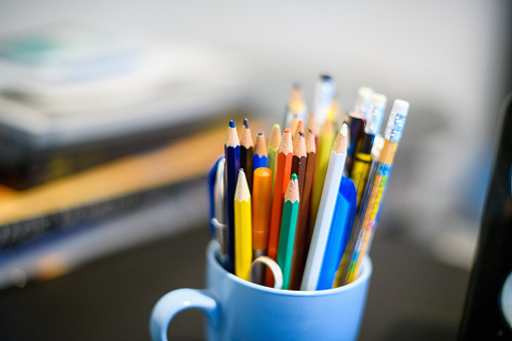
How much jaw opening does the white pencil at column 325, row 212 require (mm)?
6 millimetres
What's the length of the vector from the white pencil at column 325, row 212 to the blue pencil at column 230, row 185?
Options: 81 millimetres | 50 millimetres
50 millimetres
